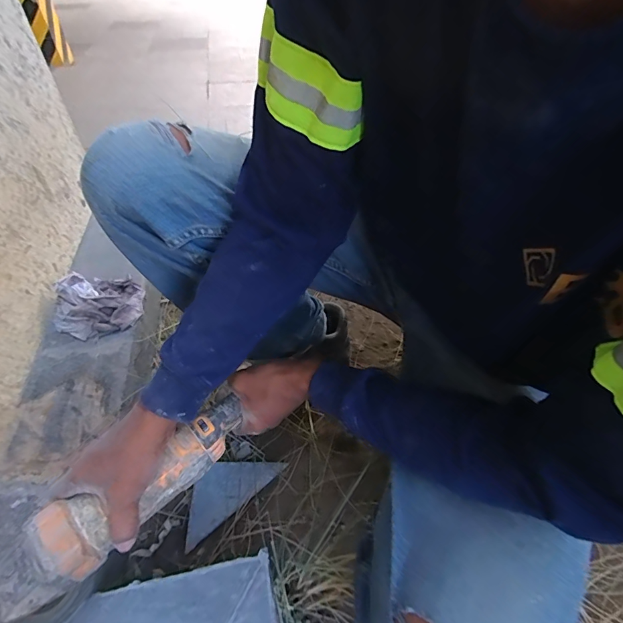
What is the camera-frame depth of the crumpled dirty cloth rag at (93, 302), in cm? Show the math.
Edge pixels: (55, 307), (144, 308)
Physical size parallel to the image plane ≈ 15.7 cm
Size in the image = √((144 − 55)² + (308 − 307)²) = 89 px
Focal length ≈ 380 px
Depth = focal length × physical size / size in the image = 380 × 15.7 / 89 = 67.0 cm
